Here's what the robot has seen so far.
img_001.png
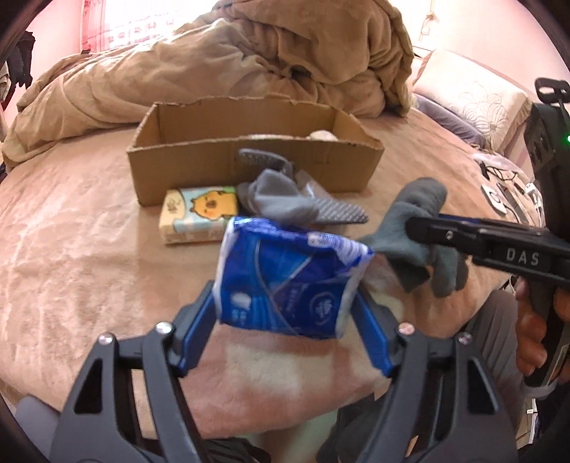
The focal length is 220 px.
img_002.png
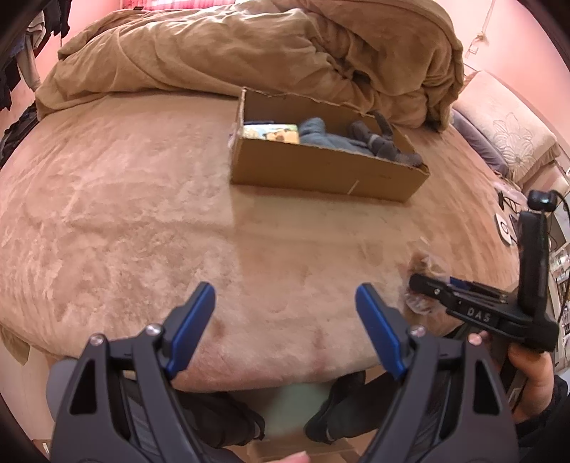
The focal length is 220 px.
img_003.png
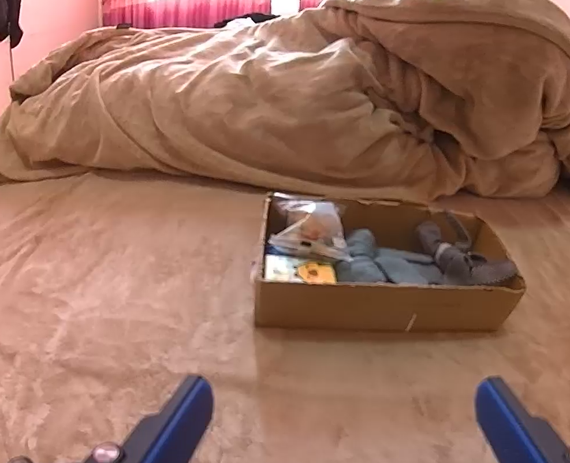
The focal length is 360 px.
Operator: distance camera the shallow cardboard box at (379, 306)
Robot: 29.0 cm.
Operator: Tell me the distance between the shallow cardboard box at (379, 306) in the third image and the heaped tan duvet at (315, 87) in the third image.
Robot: 31.6 cm.
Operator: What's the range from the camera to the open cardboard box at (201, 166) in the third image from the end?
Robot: 16.7 cm.
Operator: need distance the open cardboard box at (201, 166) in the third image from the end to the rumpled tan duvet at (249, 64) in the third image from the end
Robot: 30.5 cm.
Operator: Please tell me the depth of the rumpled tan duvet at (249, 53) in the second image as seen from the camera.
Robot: 30.3 cm.
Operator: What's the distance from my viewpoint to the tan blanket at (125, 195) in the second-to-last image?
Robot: 19.3 cm.
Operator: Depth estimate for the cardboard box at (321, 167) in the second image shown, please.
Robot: 22.0 cm.
